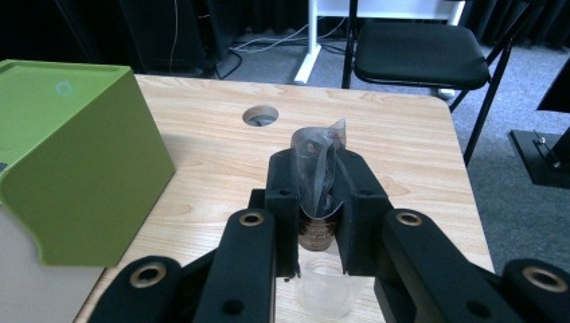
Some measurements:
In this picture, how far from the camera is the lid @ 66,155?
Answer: About 0.196 m.
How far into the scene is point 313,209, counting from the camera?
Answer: About 0.090 m.
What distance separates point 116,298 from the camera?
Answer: About 0.052 m.
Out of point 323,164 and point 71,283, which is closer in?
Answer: Point 323,164.
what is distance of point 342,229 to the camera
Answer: About 0.086 m.
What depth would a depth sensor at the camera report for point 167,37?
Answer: About 1.445 m.
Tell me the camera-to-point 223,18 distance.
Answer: About 1.658 m.
